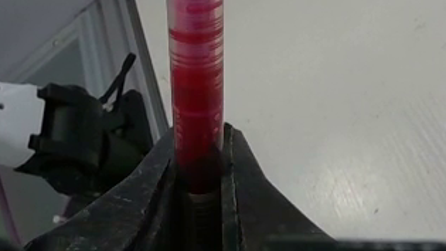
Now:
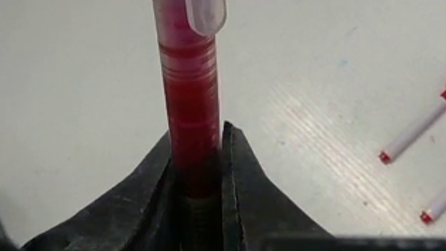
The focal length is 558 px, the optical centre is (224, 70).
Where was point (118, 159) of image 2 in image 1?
[297, 129]
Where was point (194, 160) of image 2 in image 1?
on the gripper
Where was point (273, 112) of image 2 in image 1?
out of view
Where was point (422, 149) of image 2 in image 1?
out of view
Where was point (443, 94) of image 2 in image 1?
out of view
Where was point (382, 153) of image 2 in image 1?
out of view
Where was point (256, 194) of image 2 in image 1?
on the gripper
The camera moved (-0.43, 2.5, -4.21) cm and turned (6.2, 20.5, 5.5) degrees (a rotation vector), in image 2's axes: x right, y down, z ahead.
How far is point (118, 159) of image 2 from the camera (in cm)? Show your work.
Match in image 1: (297, 129)
Lens distortion: small
Corrected for the turn = (297, 129) rotated by (-6.2, -20.5, -5.5) degrees = (103, 195)
Shift in y = 195 − 159 = 36 px
Pixels from centre = 195 − 70 = 125 px
Depth = (focal length × move down − pixels from centre × move ahead) / shift = (558 × 2.5 − 125 × (-4.21)) / 36 = (1395 − (-526.25)) / 36 = 1921.25 / 36 = 53.4 cm
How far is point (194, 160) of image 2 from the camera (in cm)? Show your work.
Match in image 1: it moves with the camera, so can't triangulate
Estimated depth ≈ 11.1 cm
